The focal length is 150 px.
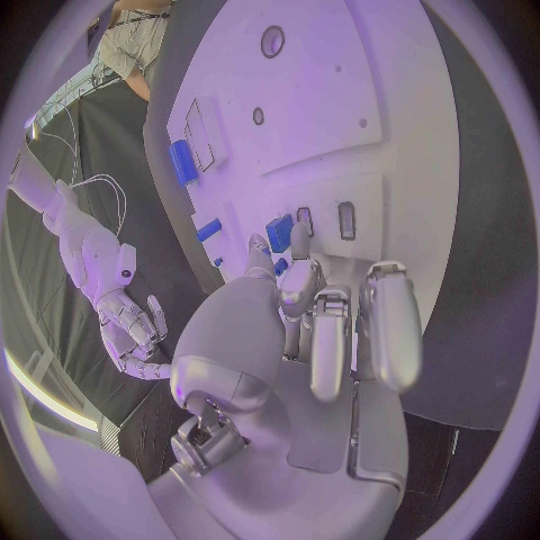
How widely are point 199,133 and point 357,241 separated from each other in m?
0.19

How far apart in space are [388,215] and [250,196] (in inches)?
5.43

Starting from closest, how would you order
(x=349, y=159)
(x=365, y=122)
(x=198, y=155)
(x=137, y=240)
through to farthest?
(x=365, y=122) → (x=349, y=159) → (x=198, y=155) → (x=137, y=240)

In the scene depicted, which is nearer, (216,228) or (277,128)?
(277,128)

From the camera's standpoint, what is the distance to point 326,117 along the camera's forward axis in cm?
7.3

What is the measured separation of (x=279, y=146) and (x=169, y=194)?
1.504 feet

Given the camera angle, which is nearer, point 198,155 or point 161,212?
point 198,155

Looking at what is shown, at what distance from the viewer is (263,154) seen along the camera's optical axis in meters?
0.12

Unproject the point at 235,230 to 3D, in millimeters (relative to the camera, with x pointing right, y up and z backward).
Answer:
(-53, 49, -211)

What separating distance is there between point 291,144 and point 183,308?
1.25 meters

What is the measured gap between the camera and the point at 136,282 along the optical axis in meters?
0.78

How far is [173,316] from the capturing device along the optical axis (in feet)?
3.35

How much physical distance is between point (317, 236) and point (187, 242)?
0.50 m

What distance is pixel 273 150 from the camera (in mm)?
109

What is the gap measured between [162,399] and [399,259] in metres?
1.27

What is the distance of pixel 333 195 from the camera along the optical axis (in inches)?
3.85

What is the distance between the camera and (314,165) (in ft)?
0.34

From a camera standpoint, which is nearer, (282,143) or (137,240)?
(282,143)

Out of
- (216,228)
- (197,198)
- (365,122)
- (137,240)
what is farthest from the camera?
(137,240)

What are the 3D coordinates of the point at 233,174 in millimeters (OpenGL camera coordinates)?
(-47, 94, -165)

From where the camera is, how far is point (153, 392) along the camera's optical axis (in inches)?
31.00

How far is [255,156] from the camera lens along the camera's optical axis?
0.410 feet

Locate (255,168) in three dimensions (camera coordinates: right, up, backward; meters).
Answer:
(-0.016, 0.079, -0.131)
